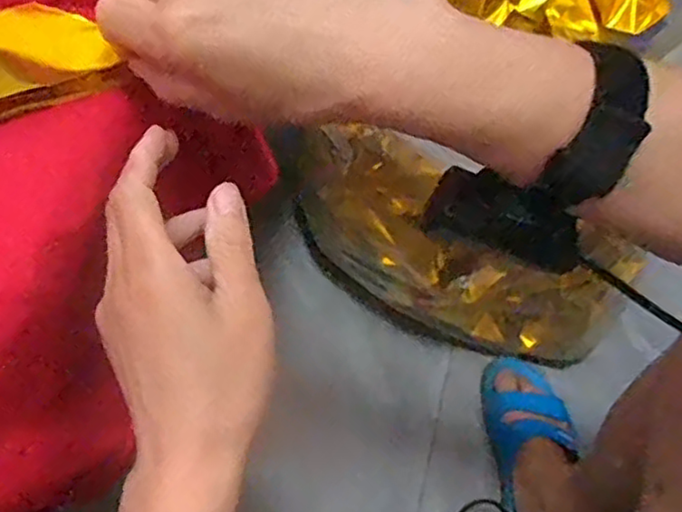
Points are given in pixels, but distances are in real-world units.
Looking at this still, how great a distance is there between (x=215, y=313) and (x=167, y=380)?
0.103ft

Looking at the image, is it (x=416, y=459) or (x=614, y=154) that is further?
(x=416, y=459)

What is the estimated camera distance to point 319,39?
0.257 metres

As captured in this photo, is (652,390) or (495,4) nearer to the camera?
(652,390)

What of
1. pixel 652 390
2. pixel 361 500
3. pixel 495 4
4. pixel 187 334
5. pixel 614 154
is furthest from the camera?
pixel 361 500

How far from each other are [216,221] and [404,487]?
624 millimetres

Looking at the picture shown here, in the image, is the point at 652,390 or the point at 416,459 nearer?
the point at 652,390

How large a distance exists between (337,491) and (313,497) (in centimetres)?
2.9

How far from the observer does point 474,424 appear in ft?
2.814

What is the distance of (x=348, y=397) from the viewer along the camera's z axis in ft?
2.746

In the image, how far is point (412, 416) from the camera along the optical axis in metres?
0.850

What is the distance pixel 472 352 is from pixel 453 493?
0.178m

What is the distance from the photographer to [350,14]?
26.1 centimetres

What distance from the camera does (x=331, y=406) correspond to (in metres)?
0.824

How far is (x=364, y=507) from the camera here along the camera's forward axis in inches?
31.03

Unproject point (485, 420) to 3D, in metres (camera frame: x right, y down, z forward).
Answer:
(0.171, 0.201, 0.843)

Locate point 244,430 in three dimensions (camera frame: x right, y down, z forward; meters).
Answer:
(-0.038, 0.068, 0.253)

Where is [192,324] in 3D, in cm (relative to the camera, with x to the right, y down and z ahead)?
(-5.8, 2.7, 25.0)

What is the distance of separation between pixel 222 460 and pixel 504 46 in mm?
198

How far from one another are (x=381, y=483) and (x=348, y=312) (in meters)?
0.215

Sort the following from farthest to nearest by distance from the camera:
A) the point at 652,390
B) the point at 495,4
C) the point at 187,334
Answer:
the point at 495,4 > the point at 652,390 > the point at 187,334

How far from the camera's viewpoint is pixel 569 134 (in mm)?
278

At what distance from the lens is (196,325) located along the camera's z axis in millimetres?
250
